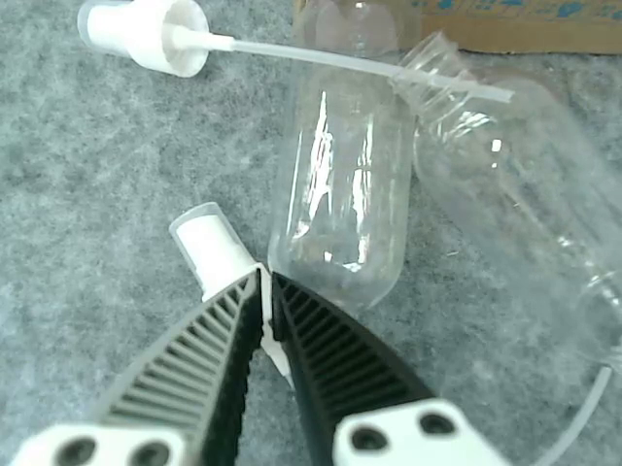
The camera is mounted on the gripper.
> How much distance separates the camera from point <547, 232>?
5.9 inches.
> 3.3 inches — is point <397, 189> closer than that to the camera? Reply YES or NO.
NO.
> Work out how far point <517, 164> is from the camera's viewpoint.
5.8 inches.
